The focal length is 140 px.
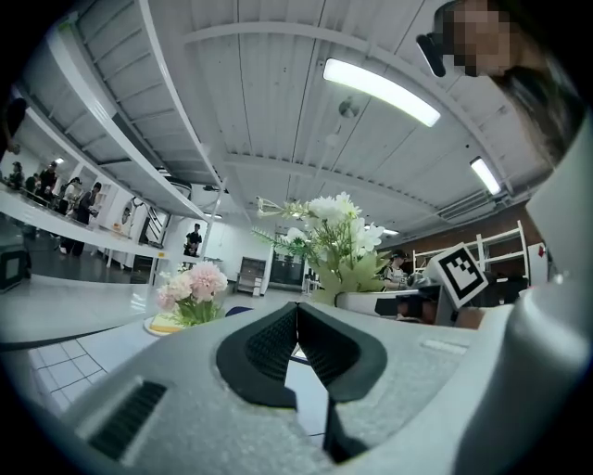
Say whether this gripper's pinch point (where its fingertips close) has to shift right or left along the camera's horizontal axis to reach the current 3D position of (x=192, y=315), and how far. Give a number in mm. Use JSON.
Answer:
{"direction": "left", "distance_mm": 201}

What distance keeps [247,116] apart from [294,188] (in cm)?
184.1

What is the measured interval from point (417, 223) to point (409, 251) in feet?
3.845

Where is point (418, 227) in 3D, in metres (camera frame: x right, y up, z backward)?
(4.043, 0.217, -3.776)

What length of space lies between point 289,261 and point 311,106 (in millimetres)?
4470

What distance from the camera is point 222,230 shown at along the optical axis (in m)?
4.601

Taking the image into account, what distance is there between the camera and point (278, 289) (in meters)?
4.923

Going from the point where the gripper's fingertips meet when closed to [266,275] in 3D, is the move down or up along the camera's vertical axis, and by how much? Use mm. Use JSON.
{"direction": "down", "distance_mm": 1354}

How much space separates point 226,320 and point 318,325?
6.0cm

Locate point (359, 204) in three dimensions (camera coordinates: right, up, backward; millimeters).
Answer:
(1640, 769, -3389)

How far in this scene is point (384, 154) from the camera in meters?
1.839

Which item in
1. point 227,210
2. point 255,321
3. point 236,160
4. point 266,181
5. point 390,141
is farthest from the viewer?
point 227,210

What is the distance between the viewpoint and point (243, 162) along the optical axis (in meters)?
2.259

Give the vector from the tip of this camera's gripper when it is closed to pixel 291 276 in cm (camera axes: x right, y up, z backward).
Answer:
(-19.1, -145.9, -483.0)

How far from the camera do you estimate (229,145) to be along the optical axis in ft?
6.843

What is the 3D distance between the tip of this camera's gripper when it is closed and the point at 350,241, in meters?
0.156

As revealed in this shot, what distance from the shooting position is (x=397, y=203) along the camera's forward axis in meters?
2.987

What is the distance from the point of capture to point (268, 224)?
4710 millimetres

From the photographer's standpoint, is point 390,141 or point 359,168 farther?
point 359,168

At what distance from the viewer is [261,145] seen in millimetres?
2065

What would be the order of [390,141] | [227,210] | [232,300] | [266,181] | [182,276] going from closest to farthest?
[182,276] → [390,141] → [266,181] → [232,300] → [227,210]

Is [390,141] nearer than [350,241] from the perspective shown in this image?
No

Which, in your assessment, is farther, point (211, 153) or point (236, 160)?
point (236, 160)

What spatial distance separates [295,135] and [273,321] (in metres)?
2.313

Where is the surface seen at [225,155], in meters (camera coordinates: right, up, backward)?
(-1.303, 1.455, -2.216)

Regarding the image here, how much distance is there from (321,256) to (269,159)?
2564mm

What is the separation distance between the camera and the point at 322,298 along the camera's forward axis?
0.203 metres
